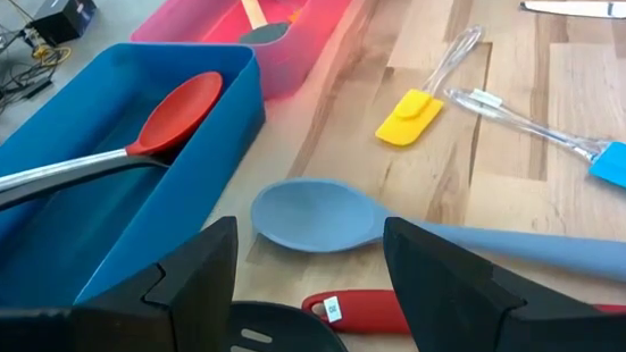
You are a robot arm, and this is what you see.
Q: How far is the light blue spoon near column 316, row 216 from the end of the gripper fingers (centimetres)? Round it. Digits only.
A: 14
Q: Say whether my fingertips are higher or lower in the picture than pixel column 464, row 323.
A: higher
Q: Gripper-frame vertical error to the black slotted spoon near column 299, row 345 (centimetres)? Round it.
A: down by 11
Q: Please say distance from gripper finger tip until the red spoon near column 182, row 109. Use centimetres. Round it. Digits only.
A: 26
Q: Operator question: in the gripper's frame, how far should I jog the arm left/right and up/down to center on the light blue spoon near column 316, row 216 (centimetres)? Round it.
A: right by 2 and down by 6
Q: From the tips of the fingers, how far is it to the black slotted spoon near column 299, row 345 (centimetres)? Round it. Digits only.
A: 12
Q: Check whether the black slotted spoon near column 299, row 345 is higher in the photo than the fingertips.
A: no
